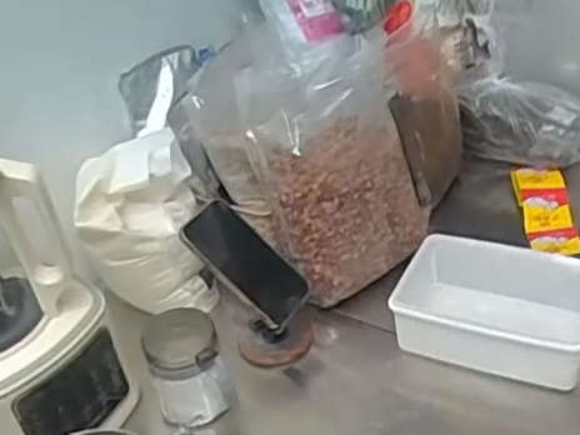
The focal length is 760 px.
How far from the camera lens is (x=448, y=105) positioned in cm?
106.3

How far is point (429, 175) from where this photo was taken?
1072 mm

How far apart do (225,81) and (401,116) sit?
24.1cm

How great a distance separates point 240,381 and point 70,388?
317 millimetres

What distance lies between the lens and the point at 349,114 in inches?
37.67

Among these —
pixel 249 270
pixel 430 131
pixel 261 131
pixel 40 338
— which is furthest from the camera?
pixel 249 270

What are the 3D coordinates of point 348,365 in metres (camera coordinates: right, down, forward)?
(0.072, 0.183, 0.934)

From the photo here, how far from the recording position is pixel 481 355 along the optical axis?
844 mm

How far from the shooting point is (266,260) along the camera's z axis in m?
1.170

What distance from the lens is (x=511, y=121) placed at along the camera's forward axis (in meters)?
1.137

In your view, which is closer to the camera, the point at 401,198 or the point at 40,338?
the point at 40,338

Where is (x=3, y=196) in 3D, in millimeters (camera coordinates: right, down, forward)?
(-267, -19, 718)

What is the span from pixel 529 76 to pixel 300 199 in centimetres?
53.4

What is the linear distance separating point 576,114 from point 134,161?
680 mm

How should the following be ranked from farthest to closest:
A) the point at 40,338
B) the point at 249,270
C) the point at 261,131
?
the point at 249,270
the point at 261,131
the point at 40,338

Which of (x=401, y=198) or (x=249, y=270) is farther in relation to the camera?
(x=249, y=270)

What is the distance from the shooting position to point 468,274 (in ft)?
3.098

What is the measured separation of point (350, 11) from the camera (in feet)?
4.143

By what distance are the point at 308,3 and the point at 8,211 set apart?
1.983 feet

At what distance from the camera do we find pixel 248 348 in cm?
92.8

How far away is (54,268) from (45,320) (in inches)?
2.15

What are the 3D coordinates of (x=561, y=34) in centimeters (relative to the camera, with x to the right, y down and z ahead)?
(47.1, -31.7, 129.9)

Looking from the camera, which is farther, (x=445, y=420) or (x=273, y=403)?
(x=273, y=403)
